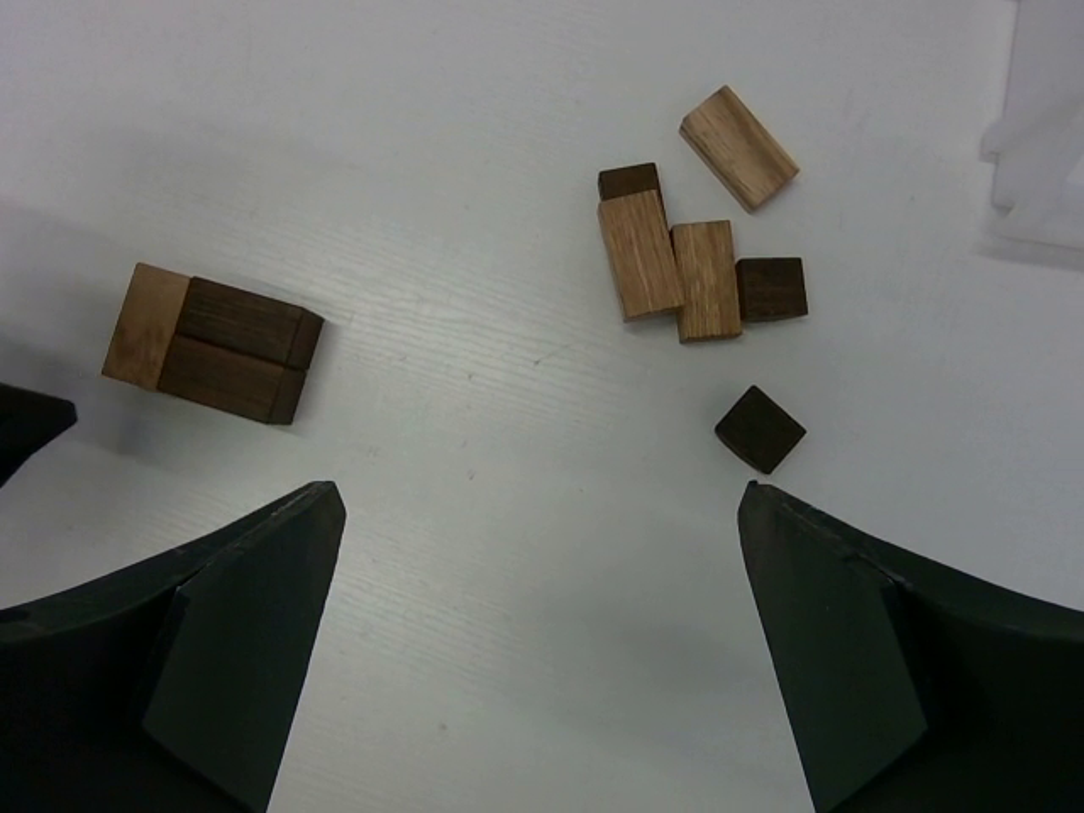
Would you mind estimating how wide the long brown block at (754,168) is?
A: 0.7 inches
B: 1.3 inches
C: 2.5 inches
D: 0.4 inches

B: 1.3 inches

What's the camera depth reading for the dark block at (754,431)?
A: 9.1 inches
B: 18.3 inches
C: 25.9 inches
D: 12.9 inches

D: 12.9 inches

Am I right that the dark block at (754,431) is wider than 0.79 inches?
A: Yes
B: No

A: Yes

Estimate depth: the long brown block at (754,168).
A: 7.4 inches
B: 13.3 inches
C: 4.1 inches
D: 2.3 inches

B: 13.3 inches

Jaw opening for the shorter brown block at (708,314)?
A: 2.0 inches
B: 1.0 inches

B: 1.0 inches

